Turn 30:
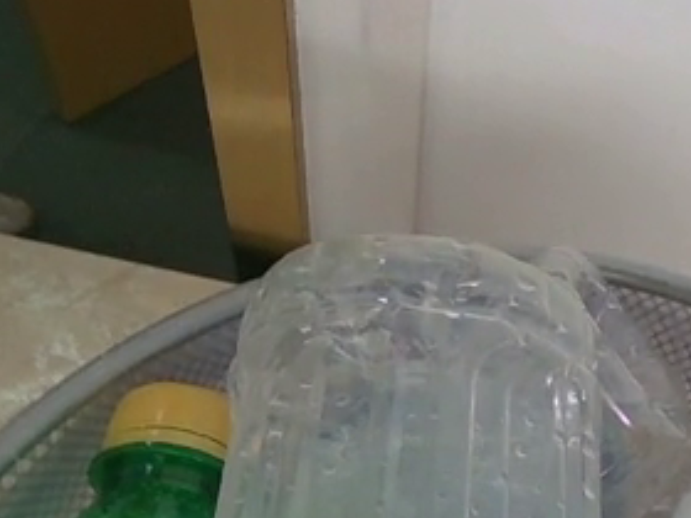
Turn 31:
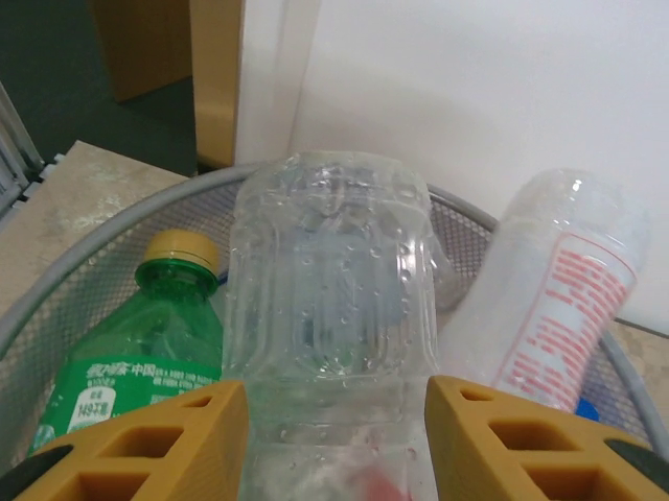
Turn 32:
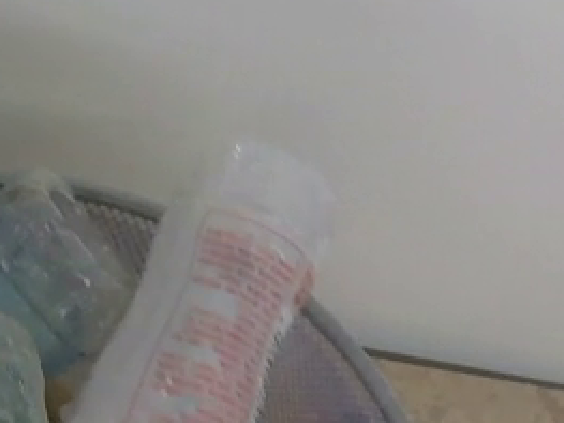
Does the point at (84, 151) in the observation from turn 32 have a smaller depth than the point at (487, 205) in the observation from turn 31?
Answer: no
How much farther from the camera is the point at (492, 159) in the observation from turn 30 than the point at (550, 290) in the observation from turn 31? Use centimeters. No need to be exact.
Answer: 36 cm
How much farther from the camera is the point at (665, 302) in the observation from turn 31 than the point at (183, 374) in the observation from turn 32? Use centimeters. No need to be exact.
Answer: 29 cm
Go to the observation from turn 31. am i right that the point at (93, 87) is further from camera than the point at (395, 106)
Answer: yes
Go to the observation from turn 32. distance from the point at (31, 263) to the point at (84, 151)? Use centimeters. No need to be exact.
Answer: ~30 cm
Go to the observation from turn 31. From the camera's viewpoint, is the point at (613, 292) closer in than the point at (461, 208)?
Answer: yes
